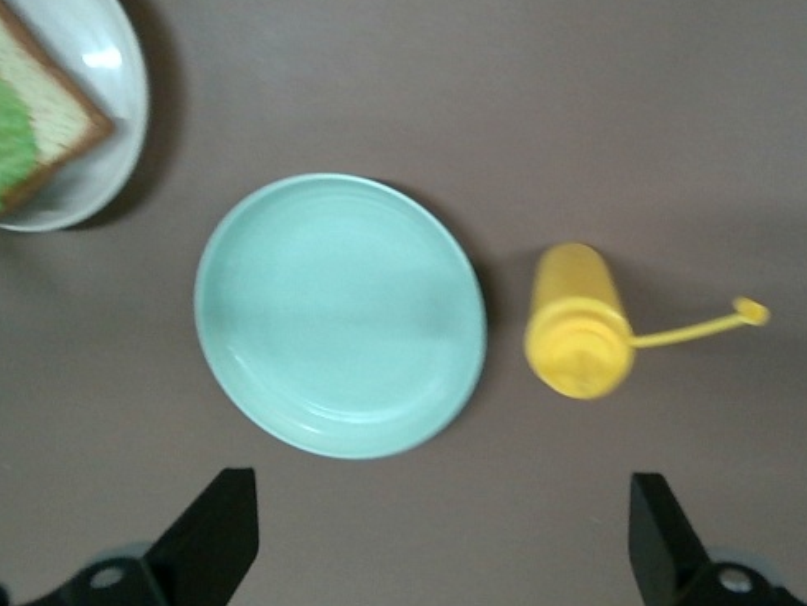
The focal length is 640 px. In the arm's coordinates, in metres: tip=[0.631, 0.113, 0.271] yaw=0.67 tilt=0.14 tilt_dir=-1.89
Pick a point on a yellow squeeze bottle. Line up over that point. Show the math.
Yellow squeeze bottle: at (580, 343)
Going straight down, the gripper lands at: (516, 267)
Gap right in the image: about 0.037 m
Gap up in the image: about -0.001 m
Image right, in the arm's axes = (cos(yaw), sin(yaw)) = (cos(0.67), sin(0.67)) = (0.784, 0.621)
Image up, in the arm's axes = (-sin(yaw), cos(yaw)) = (-0.621, 0.784)
Move = gap right * image right + gap up * image up = 0.037 * (0.784, 0.621) + (-0.001) * (-0.621, 0.784) = (0.030, 0.022) m
New position = tip + move = (0.631, 0.113) + (0.030, 0.022) = (0.661, 0.135) m
Length of the move = sqrt(0.030^2 + 0.022^2) = 0.037 m
Already lined up (within 0.02 m)? 0.037 >= 0.02, so no
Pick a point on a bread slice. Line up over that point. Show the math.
Bread slice: at (68, 124)
Going straight down, the gripper lands at: (516, 267)
Gap right in the image: about -0.296 m
Gap up in the image: about 0.098 m
Image right, in the arm's axes = (cos(yaw), sin(yaw)) = (cos(0.67), sin(0.67)) = (0.784, 0.621)
Image up, in the arm's axes = (-sin(yaw), cos(yaw)) = (-0.621, 0.784)
Move = gap right * image right + gap up * image up = -0.296 * (0.784, 0.621) + 0.098 * (-0.621, 0.784) = (-0.293, -0.107) m
New position = tip + move = (0.631, 0.113) + (-0.293, -0.107) = (0.338, 0.006) m
Length of the move = sqrt((-0.293)^2 + (-0.107)^2) = 0.312 m
Already lined up (within 0.02 m)? 0.312 >= 0.02, so no
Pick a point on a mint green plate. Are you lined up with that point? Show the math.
Mint green plate: at (343, 325)
Going straight down, the gripper lands at: (516, 267)
Gap right in the image: about -0.121 m
Gap up in the image: about -0.042 m
Image right, in the arm's axes = (cos(yaw), sin(yaw)) = (cos(0.67), sin(0.67)) = (0.784, 0.621)
Image up, in the arm's axes = (-sin(yaw), cos(yaw)) = (-0.621, 0.784)
Move = gap right * image right + gap up * image up = -0.121 * (0.784, 0.621) + (-0.042) * (-0.621, 0.784) = (-0.069, -0.108) m
New position = tip + move = (0.631, 0.113) + (-0.069, -0.108) = (0.562, 0.005) m
Length of the move = sqrt((-0.069)^2 + (-0.108)^2) = 0.128 m
Lined up (within 0.02 m)? 0.128 >= 0.02, so no
